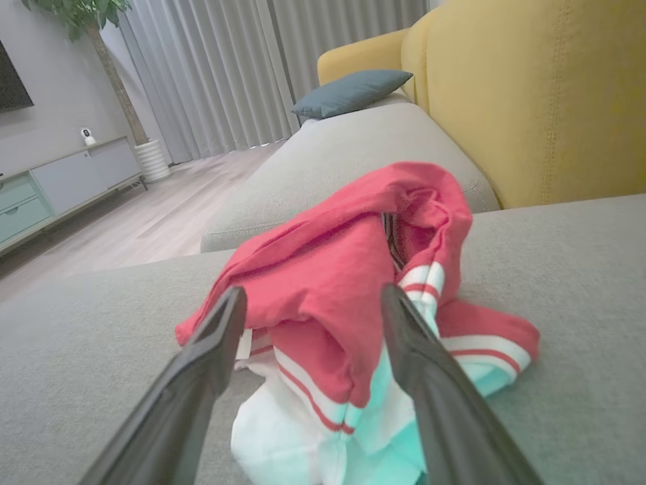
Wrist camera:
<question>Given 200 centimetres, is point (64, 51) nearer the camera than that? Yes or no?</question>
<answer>no</answer>
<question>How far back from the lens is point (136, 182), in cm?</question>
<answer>325.4</answer>
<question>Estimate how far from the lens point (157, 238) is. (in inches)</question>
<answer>68.5</answer>
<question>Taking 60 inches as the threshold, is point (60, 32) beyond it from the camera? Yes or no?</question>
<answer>yes</answer>
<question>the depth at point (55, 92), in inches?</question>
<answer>103.7</answer>
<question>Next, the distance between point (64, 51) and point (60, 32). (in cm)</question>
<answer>15.7</answer>
